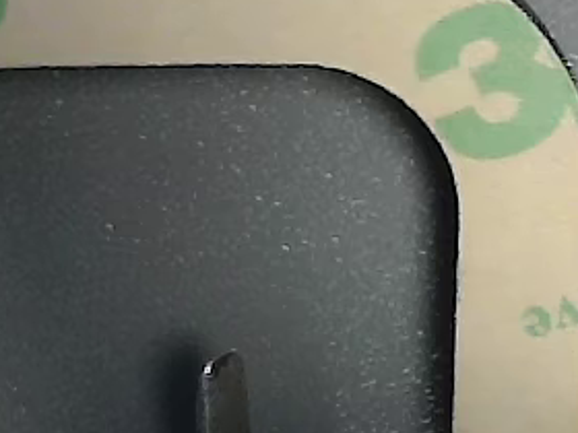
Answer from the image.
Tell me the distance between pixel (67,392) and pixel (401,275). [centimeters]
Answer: 3.1
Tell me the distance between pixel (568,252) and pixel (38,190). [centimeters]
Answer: 4.2
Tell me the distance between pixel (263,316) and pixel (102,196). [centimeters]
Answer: 1.7
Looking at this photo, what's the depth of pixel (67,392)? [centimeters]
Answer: 12.1
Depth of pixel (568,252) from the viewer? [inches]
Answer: 4.3
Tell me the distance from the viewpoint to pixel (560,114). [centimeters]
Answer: 10.3
